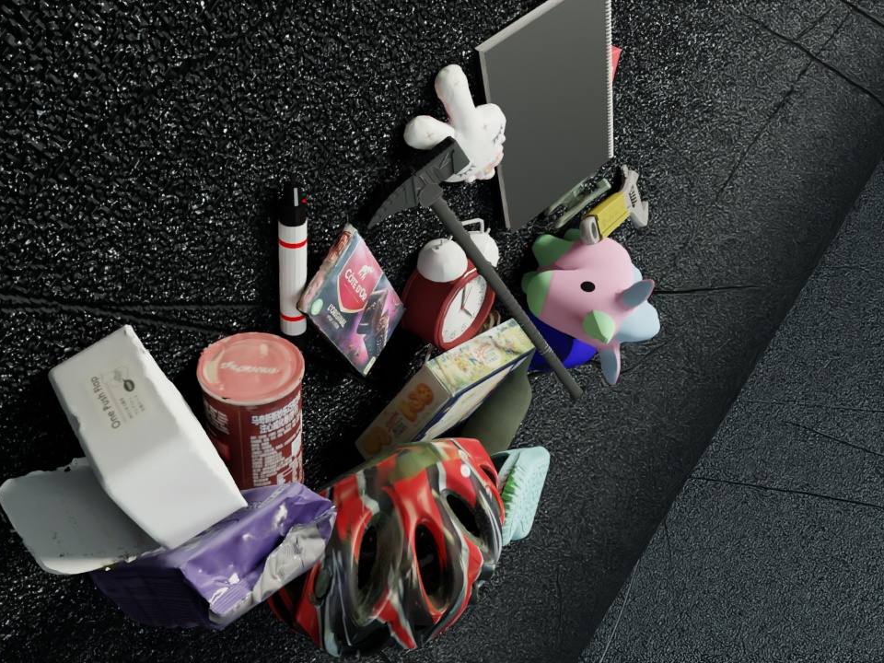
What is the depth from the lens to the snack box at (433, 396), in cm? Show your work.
Edges: (364, 458), (516, 322)
Physical span across the view ≈ 20.0 cm
Span in pixels = sqrt((516 - 364)^2 + (458 - 322)^2) = 204 px
Focal length ≈ 840 px
Depth = focal length * physical span / span in pixels = 840 * 20.0 / 204 = 82.4 cm
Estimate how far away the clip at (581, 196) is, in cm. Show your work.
Edges: (550, 226), (609, 180)
Physical span across the view ≈ 8.2 cm
Span in pixels = sqrt((609 - 550)^2 + (226 - 180)^2) = 75 px
Depth = focal length * physical span / span in pixels = 840 * 8.2 / 75 = 91.8 cm
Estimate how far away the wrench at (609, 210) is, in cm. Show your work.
Edges: (578, 226), (647, 202)
Physical span across the view ≈ 8.5 cm
Span in pixels = sqrt((647 - 578)^2 + (226 - 202)^2) = 73 px
Depth = focal length * physical span / span in pixels = 840 * 8.5 / 73 = 97.8 cm
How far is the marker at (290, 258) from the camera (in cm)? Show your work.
Edges: (293, 179), (293, 337)
Physical span across the view ≈ 11.3 cm
Span in pixels = 337 - 179 = 158 px
Depth = focal length * physical span / span in pixels = 840 * 11.3 / 158 = 60.1 cm
